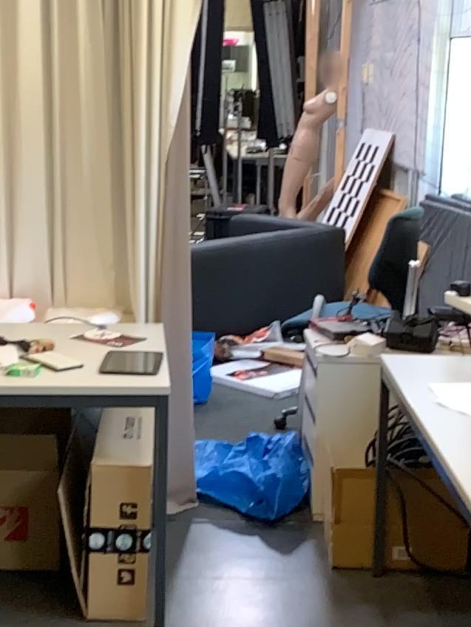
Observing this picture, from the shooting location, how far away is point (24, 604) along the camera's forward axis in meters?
3.54

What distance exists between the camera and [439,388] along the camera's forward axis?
3361 mm

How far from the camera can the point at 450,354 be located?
385 centimetres

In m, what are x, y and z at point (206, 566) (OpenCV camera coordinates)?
(-0.09, 0.82, 3.85)

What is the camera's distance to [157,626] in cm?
344

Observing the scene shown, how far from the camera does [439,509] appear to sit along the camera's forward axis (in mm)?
3843

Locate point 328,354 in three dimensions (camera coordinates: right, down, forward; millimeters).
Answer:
(334, 150, 4259)

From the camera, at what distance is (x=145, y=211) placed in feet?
14.1

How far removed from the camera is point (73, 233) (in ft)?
14.4

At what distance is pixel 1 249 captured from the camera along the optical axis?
14.3 feet

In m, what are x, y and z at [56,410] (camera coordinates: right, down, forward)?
(-0.53, 0.29, 3.48)

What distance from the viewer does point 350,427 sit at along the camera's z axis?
13.7 feet
